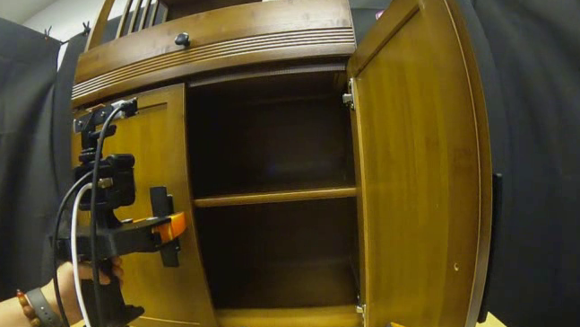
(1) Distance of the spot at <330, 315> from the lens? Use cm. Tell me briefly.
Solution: 47.4 cm, roughly.
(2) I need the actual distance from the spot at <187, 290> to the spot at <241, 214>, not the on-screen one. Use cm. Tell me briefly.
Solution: They're about 39.3 cm apart.
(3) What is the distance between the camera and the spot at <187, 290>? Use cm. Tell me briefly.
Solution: Estimated at 44.2 cm.
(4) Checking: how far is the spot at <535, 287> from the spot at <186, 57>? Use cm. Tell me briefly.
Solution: ~140.9 cm
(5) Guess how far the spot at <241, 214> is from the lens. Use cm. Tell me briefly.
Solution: About 82.4 cm.
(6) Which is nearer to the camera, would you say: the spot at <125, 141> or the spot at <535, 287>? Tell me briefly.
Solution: The spot at <125, 141>, it seems.
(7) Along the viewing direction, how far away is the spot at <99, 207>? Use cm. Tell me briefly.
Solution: 26.1 cm, roughly.
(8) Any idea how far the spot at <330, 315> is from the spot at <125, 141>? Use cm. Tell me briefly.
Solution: Roughly 53.0 cm in a straight line.
